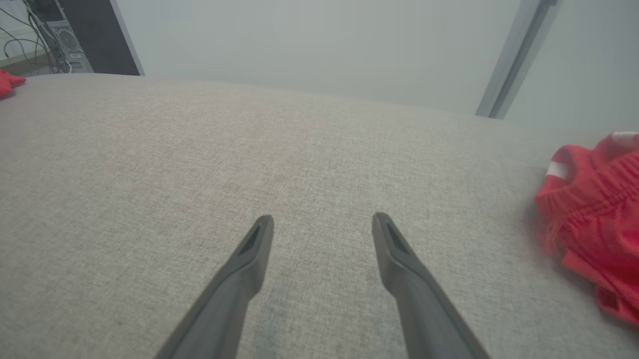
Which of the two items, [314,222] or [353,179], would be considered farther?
[353,179]

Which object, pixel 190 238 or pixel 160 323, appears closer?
pixel 160 323

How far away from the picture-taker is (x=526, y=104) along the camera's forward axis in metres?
0.541

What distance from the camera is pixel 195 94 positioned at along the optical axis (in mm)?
314

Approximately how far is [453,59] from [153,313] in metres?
0.635

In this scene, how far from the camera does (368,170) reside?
0.190 meters

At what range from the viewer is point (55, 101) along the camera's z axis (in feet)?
1.018

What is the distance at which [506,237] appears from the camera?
145 millimetres

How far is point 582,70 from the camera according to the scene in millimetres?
472

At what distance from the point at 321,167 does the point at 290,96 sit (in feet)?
0.513

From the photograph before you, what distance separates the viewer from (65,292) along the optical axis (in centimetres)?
11.8

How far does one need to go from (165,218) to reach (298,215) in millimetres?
82

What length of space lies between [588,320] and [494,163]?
0.123m

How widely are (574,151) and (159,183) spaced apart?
29.0cm

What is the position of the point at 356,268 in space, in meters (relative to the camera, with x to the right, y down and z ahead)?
(0.020, 0.047, 0.129)

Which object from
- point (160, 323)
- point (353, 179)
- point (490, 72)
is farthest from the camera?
point (490, 72)

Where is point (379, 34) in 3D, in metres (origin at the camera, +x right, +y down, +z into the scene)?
(0.131, -0.314, 0.532)

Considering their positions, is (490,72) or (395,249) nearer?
(395,249)

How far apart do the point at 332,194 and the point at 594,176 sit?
13.8cm

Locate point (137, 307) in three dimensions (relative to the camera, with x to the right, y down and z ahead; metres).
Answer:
(-0.085, 0.061, 0.113)

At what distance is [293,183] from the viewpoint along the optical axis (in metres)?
0.177

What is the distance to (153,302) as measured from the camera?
0.376 feet

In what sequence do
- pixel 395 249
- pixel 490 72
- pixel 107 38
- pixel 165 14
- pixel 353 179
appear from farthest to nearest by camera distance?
1. pixel 107 38
2. pixel 165 14
3. pixel 490 72
4. pixel 353 179
5. pixel 395 249
